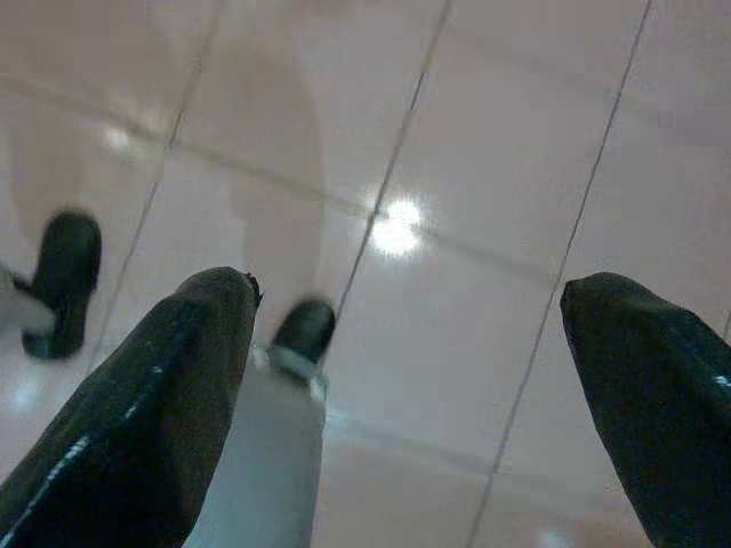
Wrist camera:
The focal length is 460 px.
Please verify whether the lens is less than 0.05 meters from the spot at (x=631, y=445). No
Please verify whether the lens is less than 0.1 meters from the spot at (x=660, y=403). Yes
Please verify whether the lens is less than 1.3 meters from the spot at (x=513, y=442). Yes
